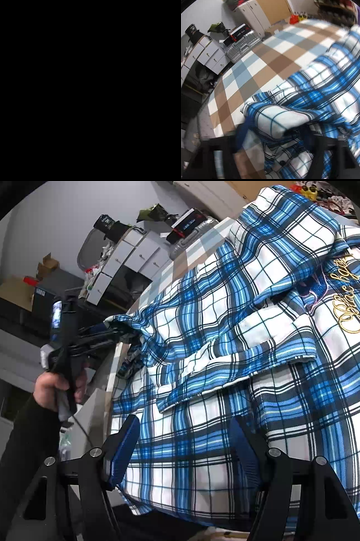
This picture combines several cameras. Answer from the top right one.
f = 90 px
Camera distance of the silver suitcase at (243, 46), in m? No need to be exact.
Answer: 1.03 metres, roughly.
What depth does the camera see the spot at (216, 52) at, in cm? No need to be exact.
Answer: About 105 centimetres from the camera.
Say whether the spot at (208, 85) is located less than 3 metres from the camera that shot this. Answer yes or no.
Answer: yes
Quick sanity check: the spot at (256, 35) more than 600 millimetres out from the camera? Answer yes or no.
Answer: yes
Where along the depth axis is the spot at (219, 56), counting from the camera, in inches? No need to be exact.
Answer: I'd say 44 inches.
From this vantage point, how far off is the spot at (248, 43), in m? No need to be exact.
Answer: The depth is 1.04 metres.
